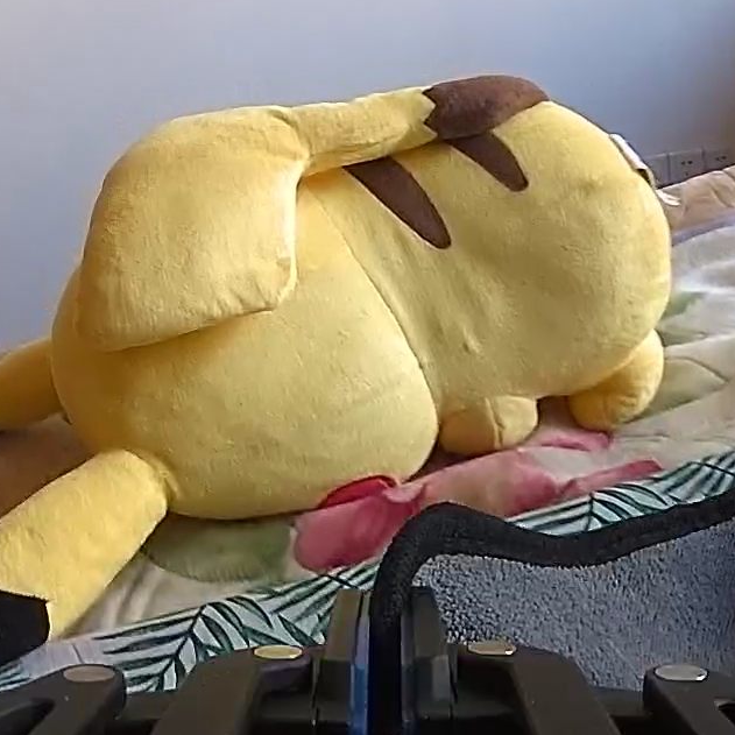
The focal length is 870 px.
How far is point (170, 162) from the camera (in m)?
0.421
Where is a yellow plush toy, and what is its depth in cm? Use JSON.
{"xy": [302, 298], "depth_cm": 44.3}
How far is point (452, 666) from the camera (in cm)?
10.7
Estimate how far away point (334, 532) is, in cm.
44.8
